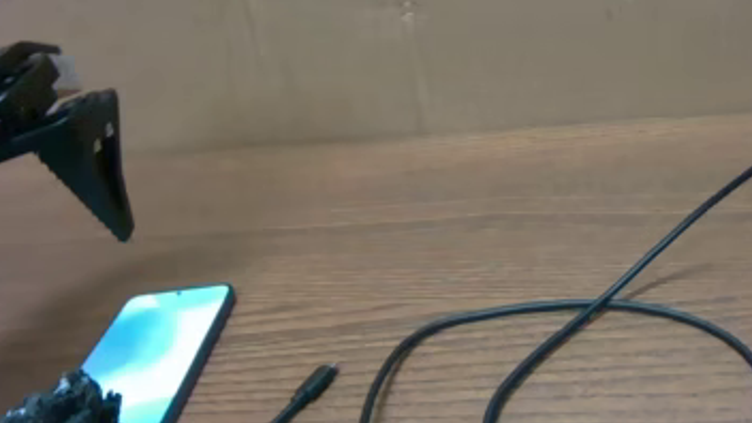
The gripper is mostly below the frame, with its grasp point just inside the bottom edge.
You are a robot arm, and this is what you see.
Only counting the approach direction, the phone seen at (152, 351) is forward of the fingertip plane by 9.8 inches.
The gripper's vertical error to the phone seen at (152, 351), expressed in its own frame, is 7.7 inches down.
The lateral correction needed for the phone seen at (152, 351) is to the left.
